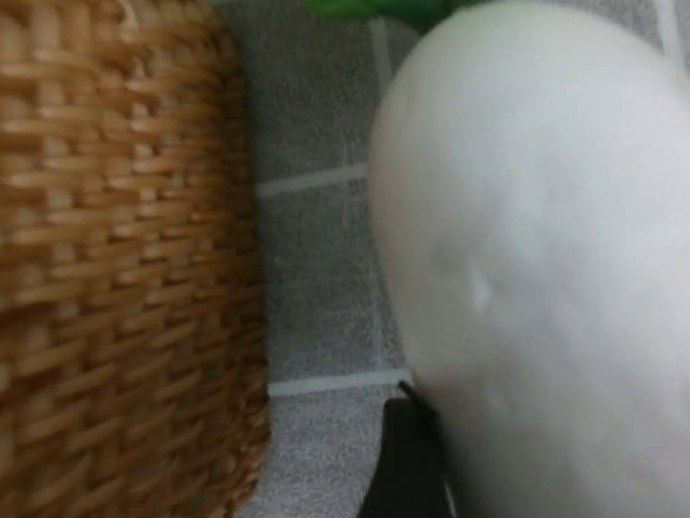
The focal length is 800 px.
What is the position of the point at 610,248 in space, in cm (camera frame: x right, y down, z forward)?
(2.9, -0.1, 9.0)

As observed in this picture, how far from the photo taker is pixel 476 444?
0.327ft

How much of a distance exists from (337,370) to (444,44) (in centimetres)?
7.0

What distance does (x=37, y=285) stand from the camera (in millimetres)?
84

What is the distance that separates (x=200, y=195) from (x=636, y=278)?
0.067m

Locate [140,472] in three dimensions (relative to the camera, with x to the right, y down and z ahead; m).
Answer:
(-0.027, 0.028, 0.106)

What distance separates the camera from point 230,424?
0.137m

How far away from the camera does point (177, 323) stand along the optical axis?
4.55 inches

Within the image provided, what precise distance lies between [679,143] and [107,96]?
2.69 inches

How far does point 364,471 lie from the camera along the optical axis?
6.03 inches

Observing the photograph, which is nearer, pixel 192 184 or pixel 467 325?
pixel 467 325

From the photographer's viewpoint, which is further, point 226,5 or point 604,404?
point 226,5

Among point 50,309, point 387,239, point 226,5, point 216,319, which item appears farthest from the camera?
point 226,5

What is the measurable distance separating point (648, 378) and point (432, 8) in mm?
63

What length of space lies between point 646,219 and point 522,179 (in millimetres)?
14

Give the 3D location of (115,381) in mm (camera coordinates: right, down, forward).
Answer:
(-29, 15, 99)

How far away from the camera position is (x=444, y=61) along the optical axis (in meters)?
0.104

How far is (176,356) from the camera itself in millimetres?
116

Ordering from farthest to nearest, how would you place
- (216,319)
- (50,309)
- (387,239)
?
(216,319)
(387,239)
(50,309)

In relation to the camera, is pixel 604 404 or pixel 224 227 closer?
pixel 604 404

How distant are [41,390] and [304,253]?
0.076 m

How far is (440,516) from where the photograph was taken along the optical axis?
83 mm

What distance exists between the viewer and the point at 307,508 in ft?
0.512
